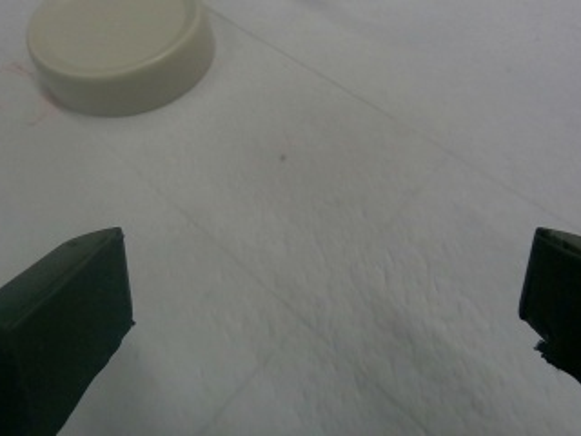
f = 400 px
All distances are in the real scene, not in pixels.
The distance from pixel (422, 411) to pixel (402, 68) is 5.8 inches.
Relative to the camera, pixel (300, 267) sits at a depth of 5.5 inches.
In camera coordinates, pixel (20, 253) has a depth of 5.7 inches.
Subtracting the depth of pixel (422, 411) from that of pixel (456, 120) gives 2.1 inches.
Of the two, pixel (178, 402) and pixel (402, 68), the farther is pixel (402, 68).
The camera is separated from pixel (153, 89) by 6.7 inches.
